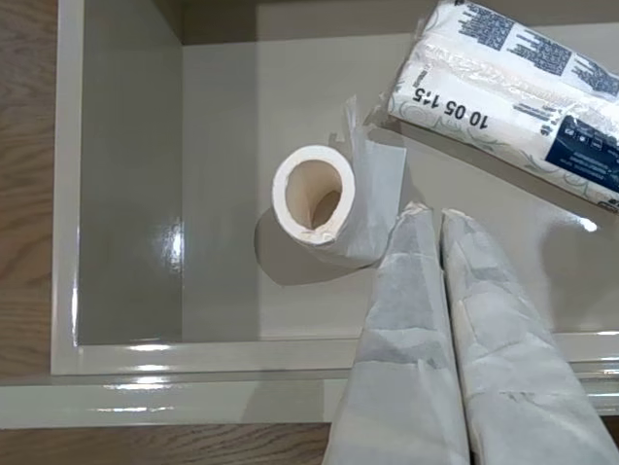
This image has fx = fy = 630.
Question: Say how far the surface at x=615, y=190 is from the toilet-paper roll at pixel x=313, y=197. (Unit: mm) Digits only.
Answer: 214

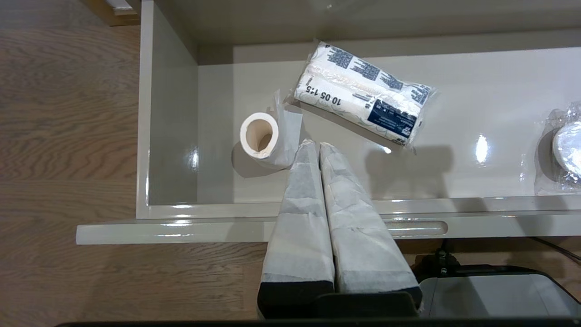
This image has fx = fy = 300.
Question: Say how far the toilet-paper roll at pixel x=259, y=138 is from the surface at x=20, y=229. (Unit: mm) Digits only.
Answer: 993

